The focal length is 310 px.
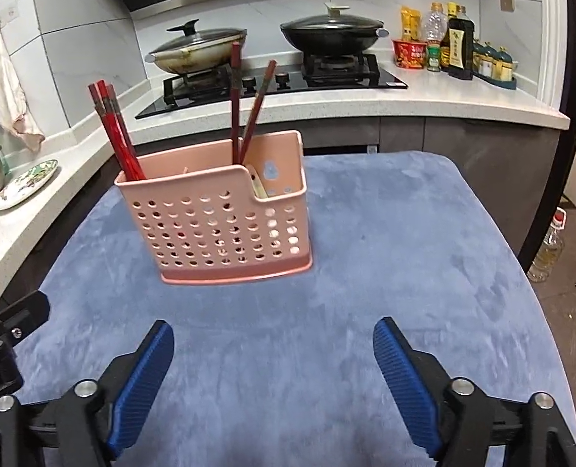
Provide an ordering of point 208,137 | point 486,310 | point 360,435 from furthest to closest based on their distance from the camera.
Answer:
point 208,137
point 486,310
point 360,435

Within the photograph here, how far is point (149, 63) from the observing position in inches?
43.16

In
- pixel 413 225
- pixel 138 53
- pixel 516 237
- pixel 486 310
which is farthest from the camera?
pixel 138 53

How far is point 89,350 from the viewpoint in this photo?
0.292m

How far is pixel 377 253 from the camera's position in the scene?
0.366 metres

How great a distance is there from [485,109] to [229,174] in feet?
2.376

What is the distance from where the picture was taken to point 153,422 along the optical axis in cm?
23.0

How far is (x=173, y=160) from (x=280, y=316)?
0.665 feet

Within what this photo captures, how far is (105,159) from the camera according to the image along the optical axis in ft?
2.193

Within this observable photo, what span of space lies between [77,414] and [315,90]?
0.813m

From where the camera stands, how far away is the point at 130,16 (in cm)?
93.0

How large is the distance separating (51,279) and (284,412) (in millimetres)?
411

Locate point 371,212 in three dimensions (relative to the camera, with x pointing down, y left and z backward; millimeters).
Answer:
(-29, -116, -426)

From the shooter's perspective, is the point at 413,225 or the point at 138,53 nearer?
the point at 413,225

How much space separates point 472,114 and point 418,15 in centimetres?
61.1

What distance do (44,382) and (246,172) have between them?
0.339 meters

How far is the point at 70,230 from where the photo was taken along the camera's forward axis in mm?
542

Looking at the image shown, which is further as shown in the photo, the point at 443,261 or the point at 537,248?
the point at 537,248

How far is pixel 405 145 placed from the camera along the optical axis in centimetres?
74.0

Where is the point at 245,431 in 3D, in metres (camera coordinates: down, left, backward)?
(0.167, 0.034, -0.224)

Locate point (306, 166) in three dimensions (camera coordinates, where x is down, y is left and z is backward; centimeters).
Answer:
(-11.6, -3.3, -53.8)

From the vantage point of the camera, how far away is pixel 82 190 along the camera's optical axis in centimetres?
58.3
